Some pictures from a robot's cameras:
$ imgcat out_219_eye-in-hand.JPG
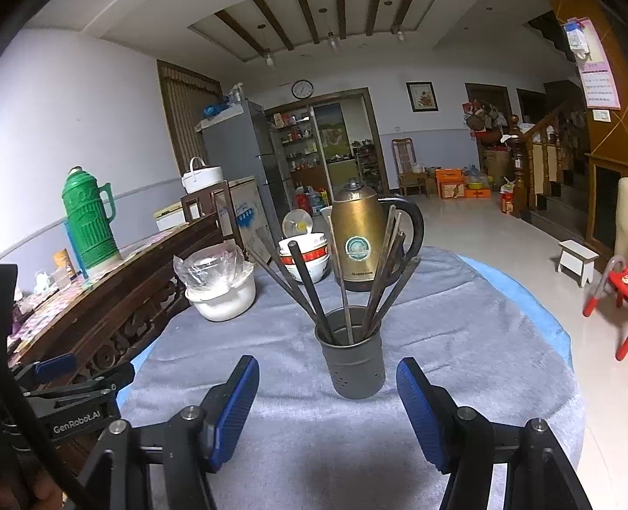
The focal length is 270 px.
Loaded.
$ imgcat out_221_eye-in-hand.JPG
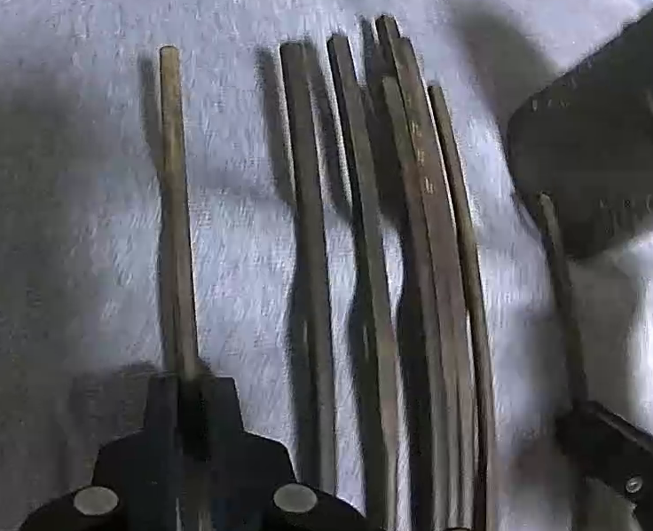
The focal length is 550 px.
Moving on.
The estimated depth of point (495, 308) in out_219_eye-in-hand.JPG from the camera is 39.2 cm.
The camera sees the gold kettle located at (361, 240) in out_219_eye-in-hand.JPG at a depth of 53.5 cm.
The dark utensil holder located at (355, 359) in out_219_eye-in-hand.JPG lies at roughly 28.3 cm from the camera.
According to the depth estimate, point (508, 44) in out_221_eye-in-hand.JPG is 25.6 cm from the camera.
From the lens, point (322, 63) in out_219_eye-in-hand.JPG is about 374.3 cm away.
